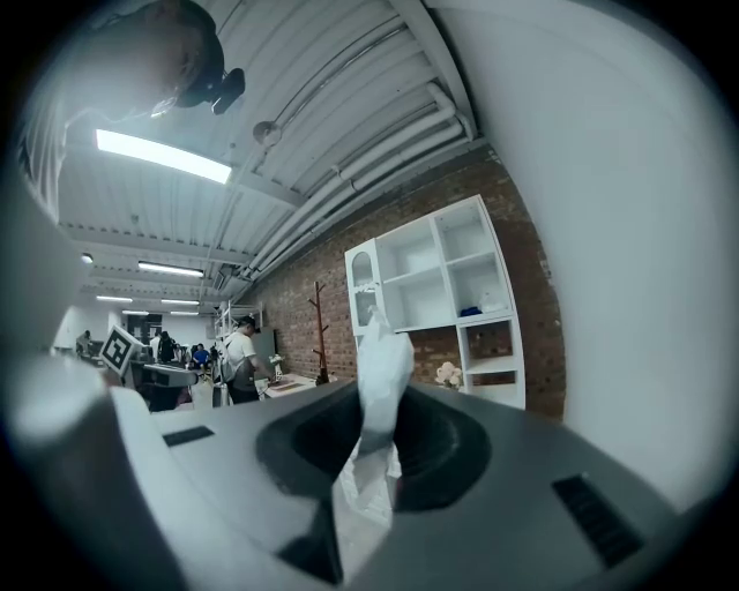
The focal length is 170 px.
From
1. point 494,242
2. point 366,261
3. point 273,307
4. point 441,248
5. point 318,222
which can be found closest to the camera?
point 494,242

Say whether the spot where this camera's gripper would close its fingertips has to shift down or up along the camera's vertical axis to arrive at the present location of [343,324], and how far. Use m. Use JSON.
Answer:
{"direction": "down", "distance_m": 0.254}

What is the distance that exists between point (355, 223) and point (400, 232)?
2.739ft

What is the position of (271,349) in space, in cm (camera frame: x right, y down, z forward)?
(-169.3, 89.2, 257.5)

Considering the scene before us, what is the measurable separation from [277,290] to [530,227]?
3302 millimetres

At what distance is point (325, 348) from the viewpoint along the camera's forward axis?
1919 mm

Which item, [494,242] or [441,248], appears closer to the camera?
[494,242]

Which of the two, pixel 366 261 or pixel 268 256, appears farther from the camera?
pixel 268 256

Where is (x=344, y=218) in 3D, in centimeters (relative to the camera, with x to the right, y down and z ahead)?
(-34.3, -87.1, 188.7)

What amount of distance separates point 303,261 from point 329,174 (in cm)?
119.7

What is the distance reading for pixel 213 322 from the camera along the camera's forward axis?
3820 mm

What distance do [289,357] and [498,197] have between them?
307.2 cm

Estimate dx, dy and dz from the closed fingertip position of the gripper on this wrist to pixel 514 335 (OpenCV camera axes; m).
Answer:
(0.676, 0.140, 0.592)

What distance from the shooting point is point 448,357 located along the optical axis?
1134mm

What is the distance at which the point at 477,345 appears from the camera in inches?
40.53

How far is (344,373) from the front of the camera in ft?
5.610

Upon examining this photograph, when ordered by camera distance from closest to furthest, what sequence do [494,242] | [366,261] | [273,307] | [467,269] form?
[494,242] < [467,269] < [366,261] < [273,307]

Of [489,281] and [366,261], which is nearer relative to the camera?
[489,281]

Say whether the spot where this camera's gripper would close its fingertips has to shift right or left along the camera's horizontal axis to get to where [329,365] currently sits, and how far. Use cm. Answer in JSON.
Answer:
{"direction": "left", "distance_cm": 50.1}

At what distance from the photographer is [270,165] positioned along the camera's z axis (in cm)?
136.9

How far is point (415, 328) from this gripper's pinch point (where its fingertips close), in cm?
91.3

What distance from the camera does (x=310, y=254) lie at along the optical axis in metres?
2.246

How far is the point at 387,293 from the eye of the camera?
1.149m

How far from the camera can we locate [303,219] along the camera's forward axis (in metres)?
1.954

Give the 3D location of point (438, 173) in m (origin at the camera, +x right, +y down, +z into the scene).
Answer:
(0.535, -1.027, 1.260)

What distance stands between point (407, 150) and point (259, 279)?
3.740 meters

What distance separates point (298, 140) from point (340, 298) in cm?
158.7
